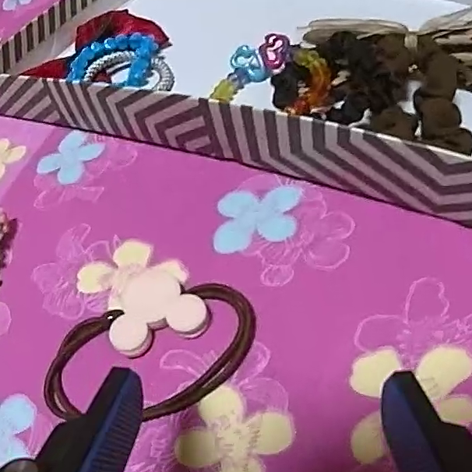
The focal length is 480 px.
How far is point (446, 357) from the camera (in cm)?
15.2
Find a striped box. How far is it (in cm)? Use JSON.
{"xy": [432, 181], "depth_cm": 17.1}
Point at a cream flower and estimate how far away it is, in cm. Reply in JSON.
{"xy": [233, 444], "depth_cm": 14.4}
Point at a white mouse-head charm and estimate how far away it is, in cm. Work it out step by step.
Position in the image: (155, 300)
Edges: (111, 324), (193, 294)
Apparent size = √((193 − 111)² + (324 − 294)²) = 87 px
Real size ≈ 3.3 cm
Distance from the camera = focal length × real size ÷ apparent size = 480 × 3.3 ÷ 87 = 18.2 cm
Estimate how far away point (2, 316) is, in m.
0.183
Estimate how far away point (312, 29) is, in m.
0.237
